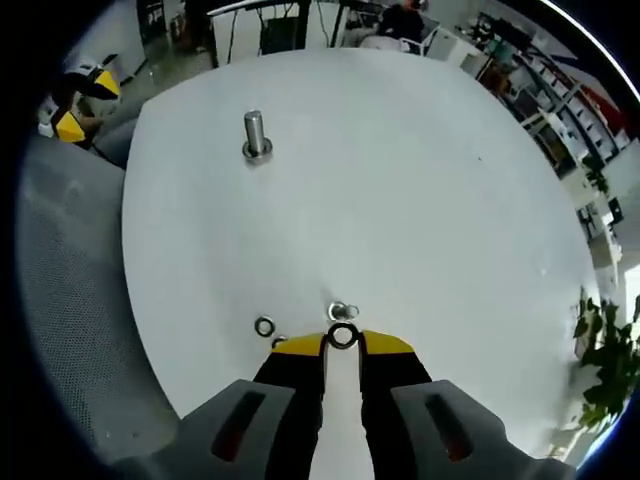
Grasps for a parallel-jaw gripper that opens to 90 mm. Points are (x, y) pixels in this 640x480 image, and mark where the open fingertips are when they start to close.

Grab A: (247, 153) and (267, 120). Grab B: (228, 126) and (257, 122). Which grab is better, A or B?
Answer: A

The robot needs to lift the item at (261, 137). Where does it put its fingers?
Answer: [[238, 140], [273, 132]]

